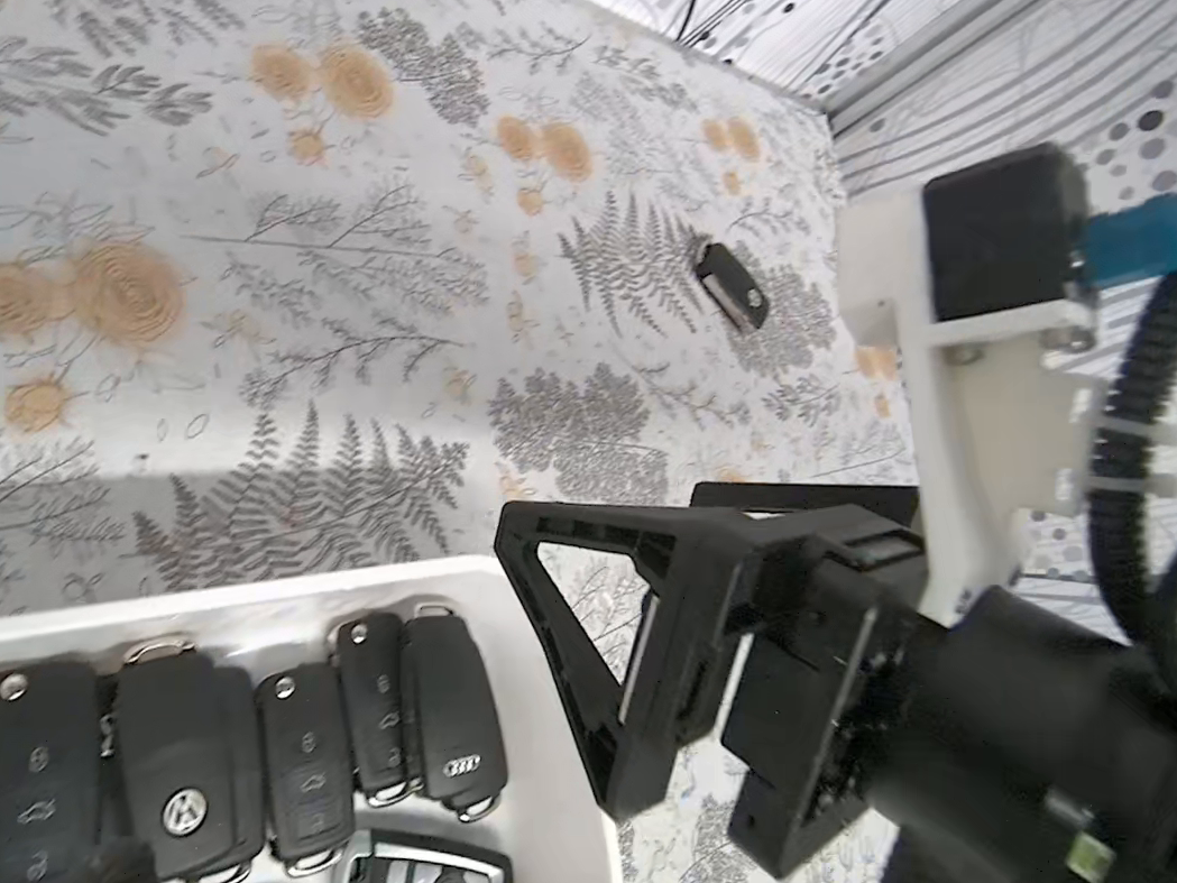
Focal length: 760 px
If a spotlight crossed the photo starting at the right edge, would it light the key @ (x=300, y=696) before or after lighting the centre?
After.

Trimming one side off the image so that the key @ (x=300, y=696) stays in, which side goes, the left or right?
Right.

